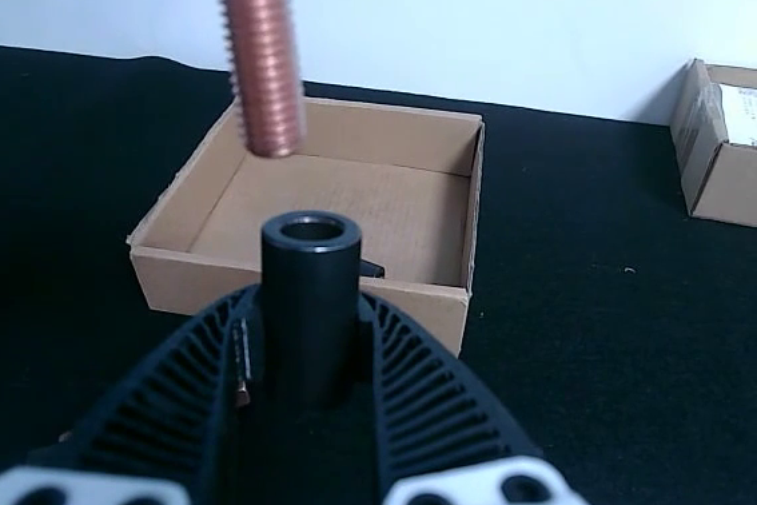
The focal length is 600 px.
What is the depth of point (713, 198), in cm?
34.0
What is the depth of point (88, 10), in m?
0.52
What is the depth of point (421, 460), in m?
0.08
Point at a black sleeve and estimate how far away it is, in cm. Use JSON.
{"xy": [310, 277], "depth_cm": 10.9}
